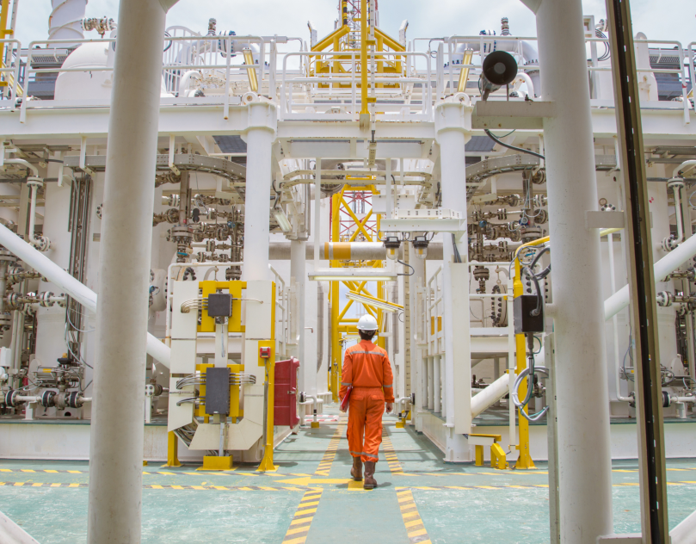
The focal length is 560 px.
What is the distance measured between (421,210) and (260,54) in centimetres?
333

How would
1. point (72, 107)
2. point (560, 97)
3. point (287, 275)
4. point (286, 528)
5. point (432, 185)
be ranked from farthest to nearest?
point (287, 275) → point (432, 185) → point (72, 107) → point (286, 528) → point (560, 97)

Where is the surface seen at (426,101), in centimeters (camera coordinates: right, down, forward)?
(120, -261, 848)

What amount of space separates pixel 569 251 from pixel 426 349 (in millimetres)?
8011

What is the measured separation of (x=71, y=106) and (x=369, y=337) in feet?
18.3

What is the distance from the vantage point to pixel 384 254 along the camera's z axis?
11.1 metres

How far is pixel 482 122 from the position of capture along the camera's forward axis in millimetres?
2400

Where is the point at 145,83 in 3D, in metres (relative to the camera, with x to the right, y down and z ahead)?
(-0.82, -0.77, 2.28)

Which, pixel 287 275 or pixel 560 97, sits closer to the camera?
pixel 560 97

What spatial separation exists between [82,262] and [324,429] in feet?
18.1

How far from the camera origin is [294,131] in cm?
820

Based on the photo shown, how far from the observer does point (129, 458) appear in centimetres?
217

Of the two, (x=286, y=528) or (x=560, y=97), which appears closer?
(x=560, y=97)

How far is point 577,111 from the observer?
2.26 m

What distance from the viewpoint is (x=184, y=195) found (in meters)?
9.76

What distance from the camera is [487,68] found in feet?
8.01

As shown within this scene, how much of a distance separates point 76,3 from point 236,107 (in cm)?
971

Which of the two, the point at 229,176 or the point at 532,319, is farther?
the point at 229,176

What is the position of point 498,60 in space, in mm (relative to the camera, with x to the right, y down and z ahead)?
(667, -934, 2445)

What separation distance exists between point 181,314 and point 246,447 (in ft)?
6.17

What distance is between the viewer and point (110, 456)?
2.14 meters

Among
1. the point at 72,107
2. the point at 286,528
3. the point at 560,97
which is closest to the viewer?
the point at 560,97

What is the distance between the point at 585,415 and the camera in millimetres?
2132
